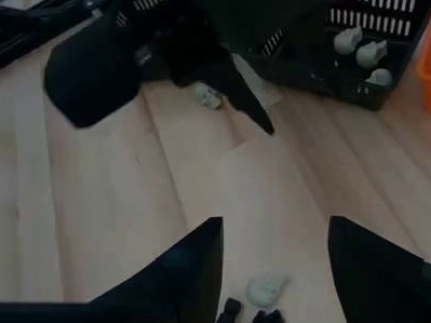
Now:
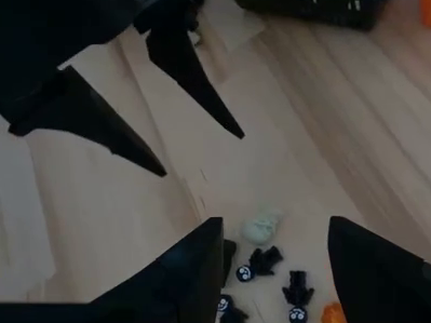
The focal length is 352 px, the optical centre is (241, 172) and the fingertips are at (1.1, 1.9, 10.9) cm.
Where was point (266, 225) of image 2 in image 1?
[271, 289]
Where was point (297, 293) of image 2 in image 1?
out of view
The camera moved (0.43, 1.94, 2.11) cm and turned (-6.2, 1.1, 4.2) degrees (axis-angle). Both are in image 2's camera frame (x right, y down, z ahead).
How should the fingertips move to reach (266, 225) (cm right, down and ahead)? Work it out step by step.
Match in image 1: (271, 289)
Lens distortion: small
Corrected for the turn = (271, 289) rotated by (6.2, -1.1, -4.2) degrees = (270, 246)
Parallax in y = 246 - 225 = 21 px
Pixels from centre = 246 - 172 = 74 px
Depth = (focal length · move down - pixels from centre · move ahead) / parallax = (352 · 1.94 - 74 · 2.11) / 21 = (682.88 - 156.14) / 21 = 526.74 / 21 = 25.1 cm
Right of the camera = (x - centre x) · depth / focal length = (266 - 241) · 25.1 / 352 = 1.8 cm
Down from the camera = (y - centre y) · depth / focal length = (225 - 172) · 25.1 / 352 = 3.8 cm
From the fingertips = (right, down, depth) - fingertips = (1.8, 3.8, 25.1) - (1.1, 1.9, 10.9) = (0.7, 1.9, 14.2) cm
If I closed now, would that point be between the fingertips? no
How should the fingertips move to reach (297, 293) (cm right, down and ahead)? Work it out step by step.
Match in image 1: out of view, so can't triangulate
Depth by eye ≈ 23.7 cm
Right of the camera = (x - centre x) · depth / focal length = (297 - 241) · 23.7 / 352 = 3.8 cm
Down from the camera = (y - centre y) · depth / focal length = (293 - 172) · 23.7 / 352 = 8.1 cm
From the fingertips = (right, down, depth) - fingertips = (3.8, 8.1, 23.7) - (1.1, 1.9, 10.9) = (2.7, 6.2, 12.8) cm
If I closed now, would that point be between the fingertips? no
